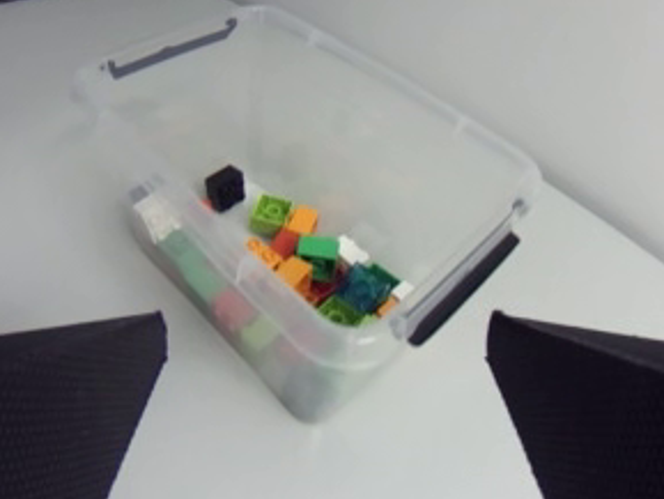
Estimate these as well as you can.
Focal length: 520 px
* **the container at (400, 95)/the surface at (175, 166) farther from lens:** the surface at (175, 166)
* **sensor-to-surface at (5, 215) distance:** 0.451 metres
* **camera depth of the surface at (518, 348):** 0.093 metres
* **sensor-to-surface at (460, 100) distance:** 0.624 metres
* **the surface at (518, 348) ↔ the container at (400, 95) distance:** 0.290 metres
* **estimated 3D distance, the surface at (483, 484) to the surface at (5, 215):** 0.492 metres
